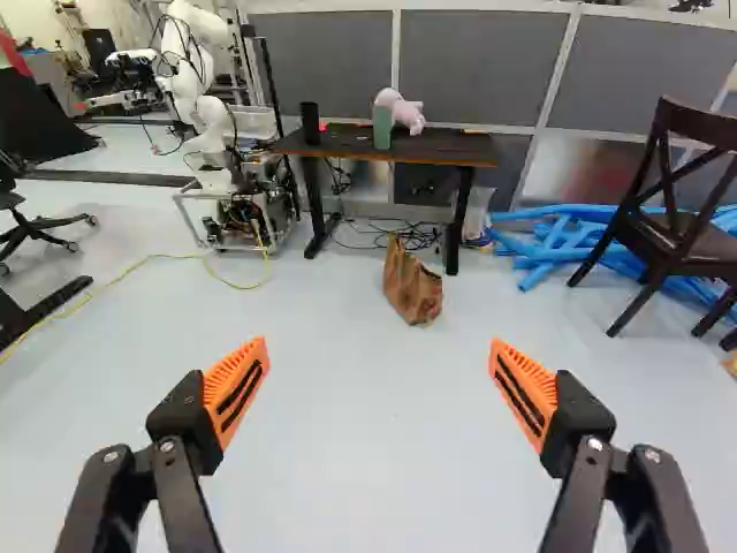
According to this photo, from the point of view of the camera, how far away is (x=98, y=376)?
3.671ft

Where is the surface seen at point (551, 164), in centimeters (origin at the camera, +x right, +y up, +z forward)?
(106.7, 77.0, 170.1)

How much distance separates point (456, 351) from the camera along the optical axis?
47.84 inches

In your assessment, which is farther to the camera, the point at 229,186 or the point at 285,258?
the point at 285,258

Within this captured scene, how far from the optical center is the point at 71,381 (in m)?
1.10

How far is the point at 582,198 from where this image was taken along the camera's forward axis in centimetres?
180.7

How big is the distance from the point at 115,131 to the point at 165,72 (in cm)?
506.9

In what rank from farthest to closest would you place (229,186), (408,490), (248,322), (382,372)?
1. (229,186)
2. (248,322)
3. (382,372)
4. (408,490)

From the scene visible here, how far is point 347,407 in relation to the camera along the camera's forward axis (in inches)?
40.44

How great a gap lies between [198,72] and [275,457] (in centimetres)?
162.0

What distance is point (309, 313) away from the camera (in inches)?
54.48

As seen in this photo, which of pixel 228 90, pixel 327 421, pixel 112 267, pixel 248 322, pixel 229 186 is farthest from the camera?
pixel 228 90

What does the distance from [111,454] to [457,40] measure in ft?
6.32

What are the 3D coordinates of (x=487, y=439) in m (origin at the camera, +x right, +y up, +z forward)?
(0.371, -0.520, 0.942)

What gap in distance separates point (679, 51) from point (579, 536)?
224.1 cm

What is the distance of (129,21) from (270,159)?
699.9 centimetres

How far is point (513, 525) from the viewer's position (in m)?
0.77

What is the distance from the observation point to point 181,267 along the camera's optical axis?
1670 millimetres

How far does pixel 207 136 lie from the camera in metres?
1.36

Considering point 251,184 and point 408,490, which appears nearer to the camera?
point 408,490

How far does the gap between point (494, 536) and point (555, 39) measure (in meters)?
2.07

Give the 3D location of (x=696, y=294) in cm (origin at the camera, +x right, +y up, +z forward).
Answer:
(168.1, -3.4, 141.3)

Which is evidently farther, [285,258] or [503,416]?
[285,258]
